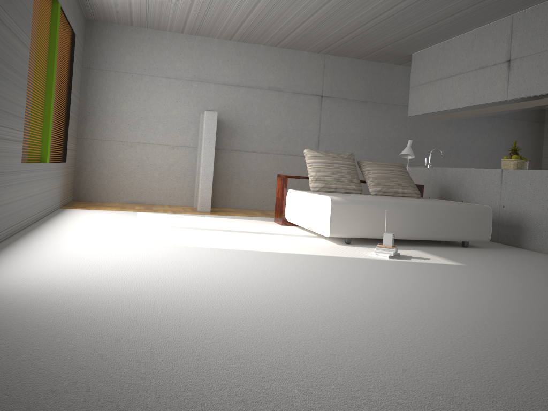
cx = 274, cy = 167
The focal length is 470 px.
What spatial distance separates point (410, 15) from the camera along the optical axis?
22.4 ft

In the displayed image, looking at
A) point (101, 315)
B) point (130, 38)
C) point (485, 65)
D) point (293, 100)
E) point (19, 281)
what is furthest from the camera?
point (293, 100)

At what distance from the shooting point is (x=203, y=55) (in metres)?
8.74

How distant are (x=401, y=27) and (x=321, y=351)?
20.9ft

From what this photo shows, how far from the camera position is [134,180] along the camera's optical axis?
843 centimetres

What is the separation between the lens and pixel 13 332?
2.02 meters

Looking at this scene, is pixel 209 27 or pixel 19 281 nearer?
pixel 19 281

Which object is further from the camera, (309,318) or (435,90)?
(435,90)

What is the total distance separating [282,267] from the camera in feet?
12.3

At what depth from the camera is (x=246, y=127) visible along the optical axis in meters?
8.98

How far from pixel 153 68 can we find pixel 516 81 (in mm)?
5865

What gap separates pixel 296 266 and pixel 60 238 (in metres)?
2.22

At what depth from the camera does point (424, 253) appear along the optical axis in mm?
5051

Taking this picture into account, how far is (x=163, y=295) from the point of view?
2.73 m

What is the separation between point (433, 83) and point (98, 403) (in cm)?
779

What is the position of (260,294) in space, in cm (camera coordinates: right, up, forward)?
(-8, -78, 292)

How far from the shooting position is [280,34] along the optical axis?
825 centimetres

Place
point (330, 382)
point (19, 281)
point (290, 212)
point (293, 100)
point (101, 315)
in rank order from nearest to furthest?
1. point (330, 382)
2. point (101, 315)
3. point (19, 281)
4. point (290, 212)
5. point (293, 100)

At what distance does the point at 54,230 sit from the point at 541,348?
435 centimetres

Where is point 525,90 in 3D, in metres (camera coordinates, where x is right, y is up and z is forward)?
(3.29, 1.01, 6.19)

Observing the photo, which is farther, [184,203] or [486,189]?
[184,203]

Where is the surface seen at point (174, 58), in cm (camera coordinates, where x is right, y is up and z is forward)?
(-181, 198, 860)

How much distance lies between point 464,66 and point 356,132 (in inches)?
106
